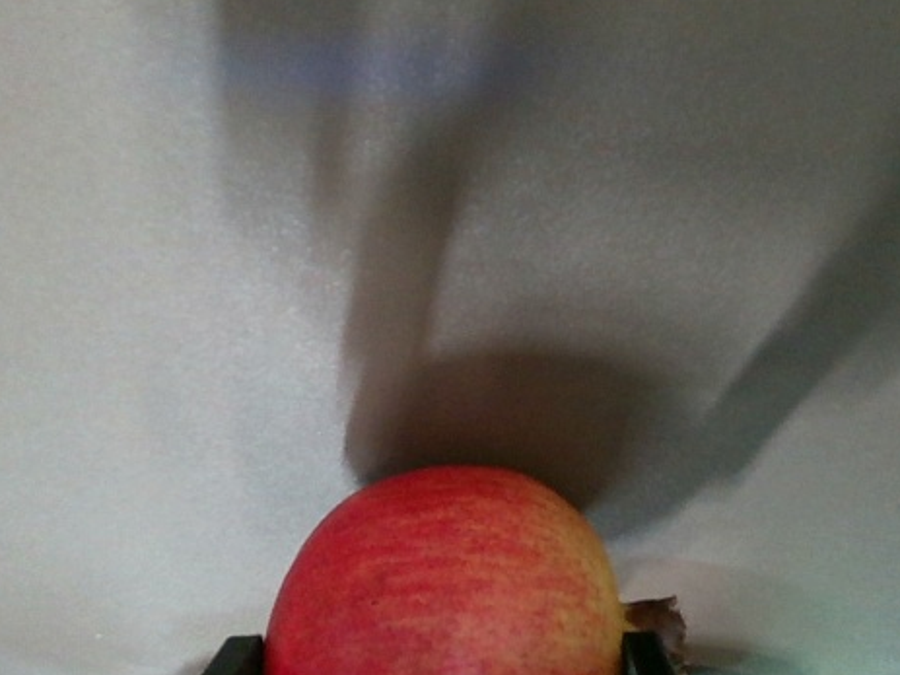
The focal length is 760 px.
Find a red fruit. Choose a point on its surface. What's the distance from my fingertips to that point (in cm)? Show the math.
Where the fingertips would meet: pixel (447, 664), depth ≈ 16.4 cm
Red fruit: pixel (446, 625), depth ≈ 13.0 cm
Forward = object depth − fingertip depth = 13.0 − 16.4 = -3.4 cm
Right of the fingertips ≈ 0.2 cm
Down from the fingertips ≈ -1.9 cm
Straight-line distance = √(forward² + right² + down²) = √((-3.4)² + 0.2² + (-1.9)²) = 3.9 cm
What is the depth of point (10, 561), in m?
0.234
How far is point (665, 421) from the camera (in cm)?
15.4
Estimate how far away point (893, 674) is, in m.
0.227
